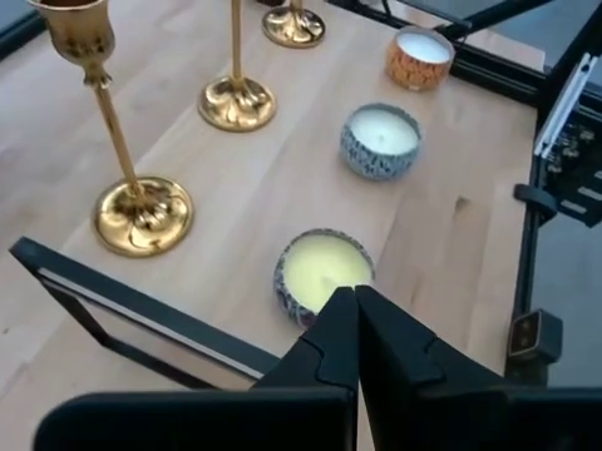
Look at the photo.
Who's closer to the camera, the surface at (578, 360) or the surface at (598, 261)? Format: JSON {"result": "surface at (578, 360)"}
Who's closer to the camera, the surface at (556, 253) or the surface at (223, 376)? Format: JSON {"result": "surface at (223, 376)"}
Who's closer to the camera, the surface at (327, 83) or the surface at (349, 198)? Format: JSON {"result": "surface at (349, 198)"}
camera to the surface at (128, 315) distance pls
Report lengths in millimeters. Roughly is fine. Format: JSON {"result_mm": 233}
